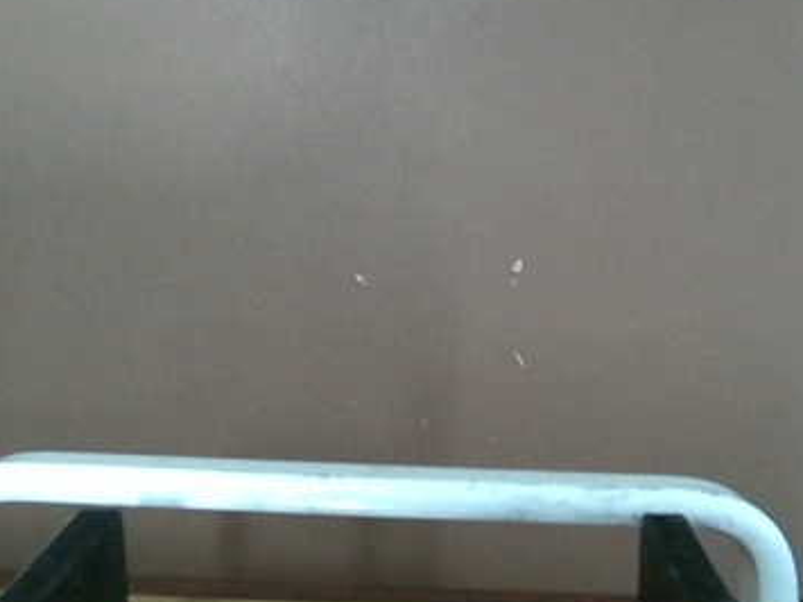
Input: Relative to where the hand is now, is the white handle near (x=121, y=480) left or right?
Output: left
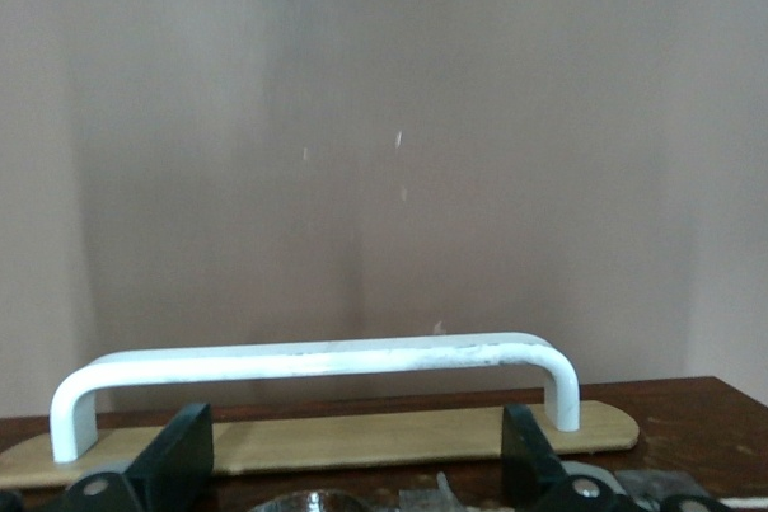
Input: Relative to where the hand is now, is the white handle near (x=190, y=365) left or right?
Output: left
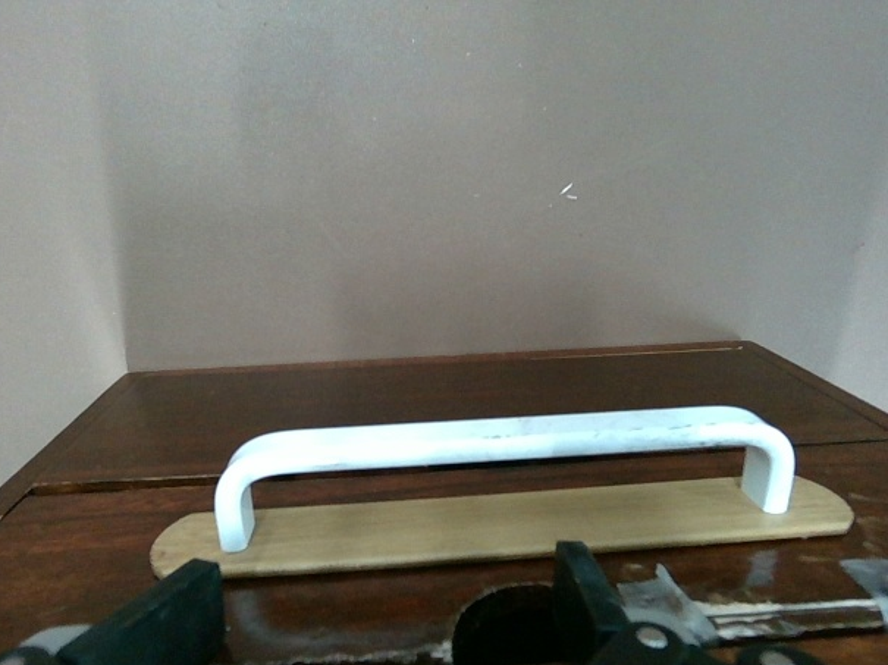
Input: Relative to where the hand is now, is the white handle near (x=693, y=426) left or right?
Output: right
